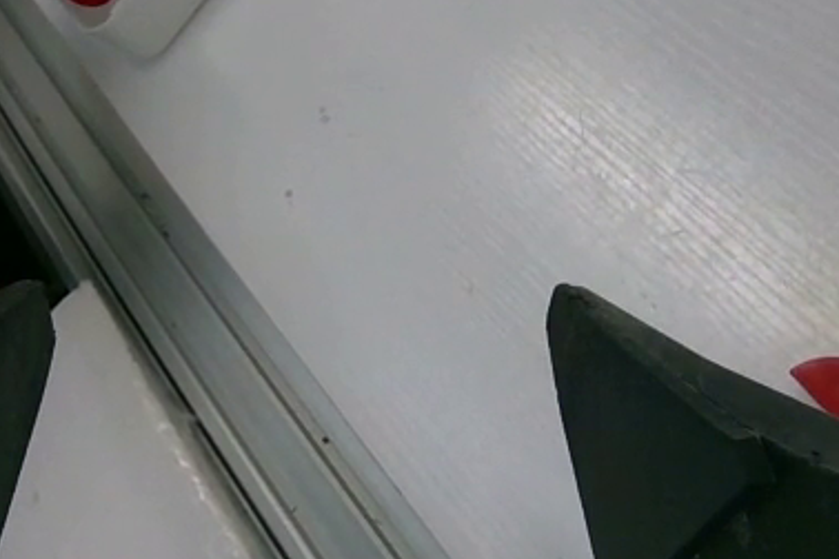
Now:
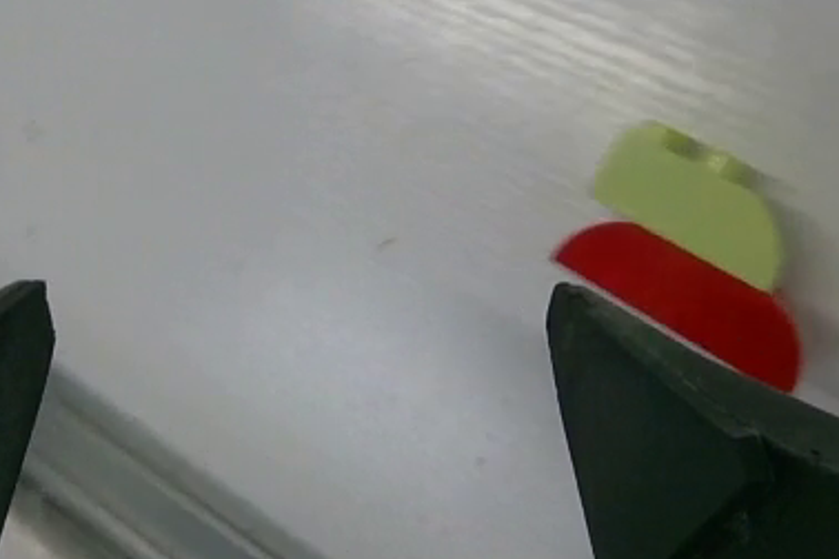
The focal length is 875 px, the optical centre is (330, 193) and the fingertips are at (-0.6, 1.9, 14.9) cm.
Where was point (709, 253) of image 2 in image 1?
out of view
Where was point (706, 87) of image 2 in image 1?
out of view
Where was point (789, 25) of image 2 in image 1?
out of view
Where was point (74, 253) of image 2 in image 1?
[319, 222]
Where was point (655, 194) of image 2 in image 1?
out of view
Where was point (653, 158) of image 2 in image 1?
out of view
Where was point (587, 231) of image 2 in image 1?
[829, 362]
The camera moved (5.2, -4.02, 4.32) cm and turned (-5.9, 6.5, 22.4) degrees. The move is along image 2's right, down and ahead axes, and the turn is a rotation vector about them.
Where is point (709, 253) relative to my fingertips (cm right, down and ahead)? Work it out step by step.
Match in image 1: out of view, so can't triangulate
Depth by eye ~ 20.4 cm
Right of the camera = (x - centre x) * depth / focal length = (709 - 330) * 20.4 / 875 = 8.8 cm
Down from the camera = (y - centre y) * depth / focal length = (253 - 193) * 20.4 / 875 = 1.4 cm
Offset = (right, down, depth) - fingertips = (8.8, 1.4, 20.4) - (-0.6, 1.9, 14.9) = (9.4, -0.5, 5.5) cm
Between the fingers? no
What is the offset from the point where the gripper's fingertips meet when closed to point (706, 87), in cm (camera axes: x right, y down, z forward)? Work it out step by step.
Match in image 1: out of view, so can't triangulate
Depth by eye ~ 23.2 cm
Right of the camera = (x - centre x) * depth / focal length = (706 - 330) * 23.2 / 875 = 10.0 cm
Down from the camera = (y - centre y) * depth / focal length = (87 - 193) * 23.2 / 875 = -2.8 cm
Offset = (right, down, depth) - fingertips = (10.0, -2.8, 23.2) - (-0.6, 1.9, 14.9) = (10.6, -4.7, 8.3) cm
Between the fingers? no
